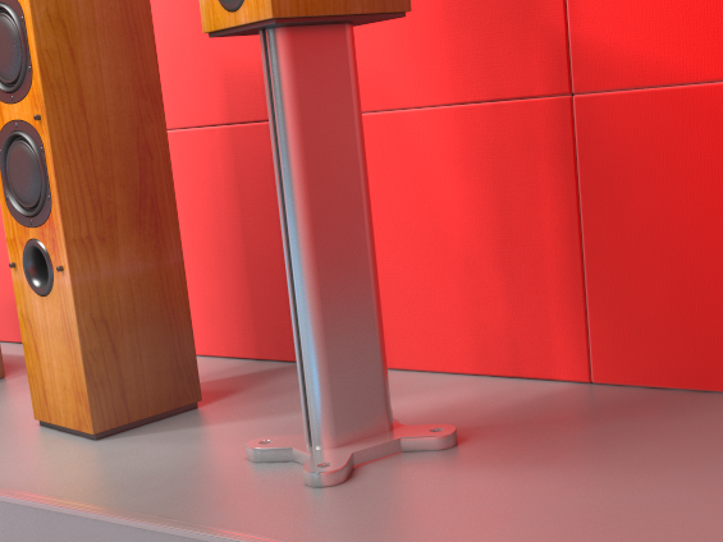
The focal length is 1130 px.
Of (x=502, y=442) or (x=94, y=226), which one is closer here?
(x=502, y=442)

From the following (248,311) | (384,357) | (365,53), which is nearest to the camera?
(384,357)

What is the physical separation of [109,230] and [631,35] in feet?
3.02

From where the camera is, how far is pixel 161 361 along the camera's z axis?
2.02 meters

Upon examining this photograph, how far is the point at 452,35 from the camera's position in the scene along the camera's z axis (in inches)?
79.1

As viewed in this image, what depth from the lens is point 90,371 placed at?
6.30 ft

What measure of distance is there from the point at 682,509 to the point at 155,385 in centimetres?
100

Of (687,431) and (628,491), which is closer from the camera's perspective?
(628,491)

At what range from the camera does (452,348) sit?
2.13m

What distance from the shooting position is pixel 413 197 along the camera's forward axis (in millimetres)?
2116

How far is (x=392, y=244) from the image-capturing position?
2.16 m

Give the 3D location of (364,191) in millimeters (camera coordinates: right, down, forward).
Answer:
(4, -118, 1681)

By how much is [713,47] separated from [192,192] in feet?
3.79

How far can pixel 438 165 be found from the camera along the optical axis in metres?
2.07

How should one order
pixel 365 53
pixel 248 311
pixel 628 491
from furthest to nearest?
pixel 248 311 → pixel 365 53 → pixel 628 491

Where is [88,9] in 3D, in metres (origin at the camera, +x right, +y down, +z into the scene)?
(-0.45, -0.43, 1.90)

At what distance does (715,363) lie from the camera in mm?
1832

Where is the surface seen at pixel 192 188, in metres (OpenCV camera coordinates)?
(-0.36, -0.18, 2.44)

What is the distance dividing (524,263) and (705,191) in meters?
0.35

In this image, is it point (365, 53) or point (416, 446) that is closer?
point (416, 446)

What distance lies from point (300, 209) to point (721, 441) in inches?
27.0

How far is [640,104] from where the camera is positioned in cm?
183

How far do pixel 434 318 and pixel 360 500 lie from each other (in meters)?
0.67
